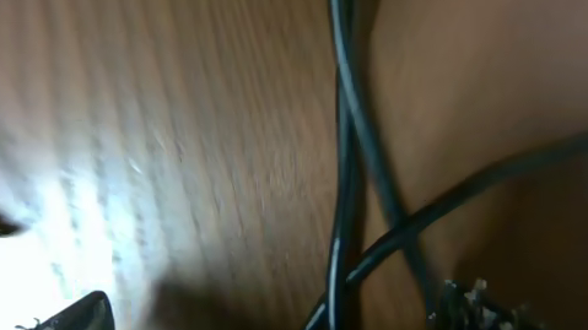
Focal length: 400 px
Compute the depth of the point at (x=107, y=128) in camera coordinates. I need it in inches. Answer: roughly 4.5 inches
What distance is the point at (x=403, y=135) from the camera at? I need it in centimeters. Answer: roughly 12.0 centimeters
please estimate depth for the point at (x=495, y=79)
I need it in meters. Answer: roughly 0.124 meters
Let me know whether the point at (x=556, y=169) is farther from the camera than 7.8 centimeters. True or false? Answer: true
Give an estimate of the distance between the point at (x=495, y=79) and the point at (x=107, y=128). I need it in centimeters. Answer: roughly 11.6 centimeters
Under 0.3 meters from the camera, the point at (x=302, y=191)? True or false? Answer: true
